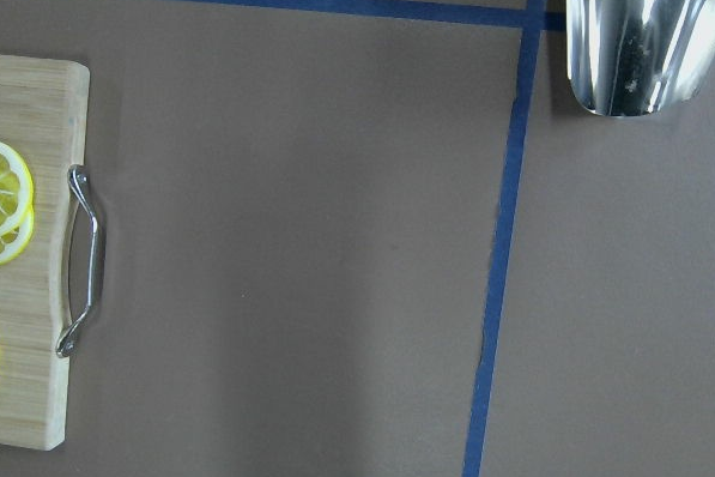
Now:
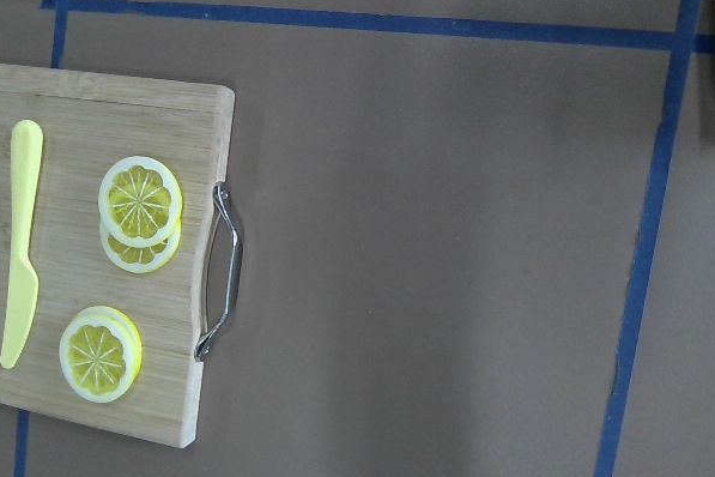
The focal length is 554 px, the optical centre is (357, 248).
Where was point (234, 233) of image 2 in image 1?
[93, 219]
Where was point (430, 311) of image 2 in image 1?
[303, 291]
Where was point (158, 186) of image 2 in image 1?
[5, 170]
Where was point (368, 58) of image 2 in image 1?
[229, 33]
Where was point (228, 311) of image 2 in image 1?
[91, 302]
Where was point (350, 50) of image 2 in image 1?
[210, 25]
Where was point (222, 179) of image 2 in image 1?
[78, 162]
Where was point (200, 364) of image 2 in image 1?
[65, 360]
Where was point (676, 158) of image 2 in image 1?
[530, 133]
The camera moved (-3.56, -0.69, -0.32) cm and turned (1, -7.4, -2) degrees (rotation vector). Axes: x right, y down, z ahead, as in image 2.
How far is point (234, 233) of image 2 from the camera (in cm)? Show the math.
Same point in image 1: (93, 219)
Lens distortion: small
Corrected for the turn = (93, 219) rotated by (-1, 7.4, 2) degrees = (177, 222)
Shift in x = 177 - 234 = -57 px
Pixels from centre = 177 - 357 = -180 px
Depth = (focal length × move right - pixels from centre × move ahead) / shift = (554 × (-3.56) - (-180) × (-0.32)) / (-57) = (-1972.24 - 57.6) / (-57) = -2029.84 / (-57) = 35.6 cm
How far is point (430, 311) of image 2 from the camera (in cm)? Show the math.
Same point in image 1: (303, 291)
Lens distortion: small
Corrected for the turn = (303, 291) rotated by (-1, 7.4, 2) degrees = (373, 300)
Shift in x = 373 - 430 = -57 px
Pixels from centre = 373 - 357 = 16 px
Depth = (focal length × move right - pixels from centre × move ahead) / shift = (554 × (-3.56) - 16 × (-0.32)) / (-57) = (-1972.24 - (-5.12)) / (-57) = -1967.12 / (-57) = 34.5 cm
